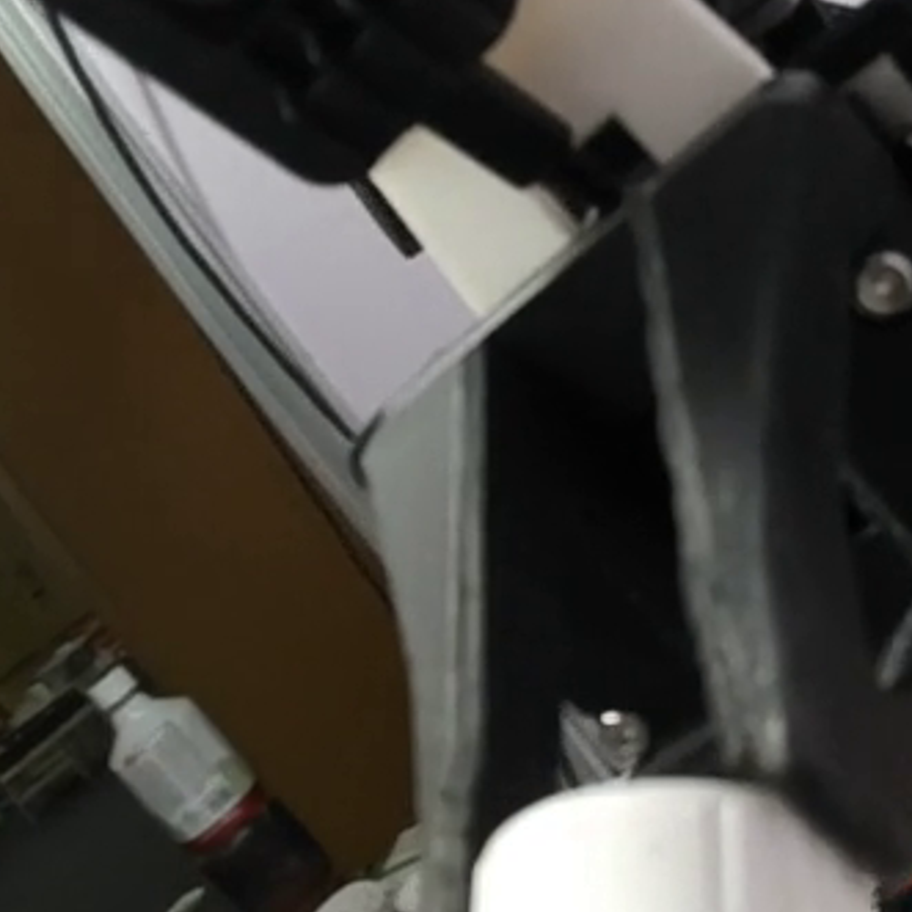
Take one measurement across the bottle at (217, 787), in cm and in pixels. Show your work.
Actual size ≈ 6.8 cm
Opposite edges: (169, 830), (243, 764)
Size in the image = √((243 - 169)² + (830 - 764)²) = 99 px
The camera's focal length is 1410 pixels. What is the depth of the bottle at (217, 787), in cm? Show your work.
Depth = focal length · actual size / size in the image = 1410 · 6.8 / 99 = 96.8 cm
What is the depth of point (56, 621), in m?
4.147
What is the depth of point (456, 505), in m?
0.143
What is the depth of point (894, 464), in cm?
14.7
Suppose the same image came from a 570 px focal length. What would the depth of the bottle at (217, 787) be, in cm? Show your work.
Depth = focal length · actual size / size in the image = 570 · 6.8 / 99 = 39.2 cm
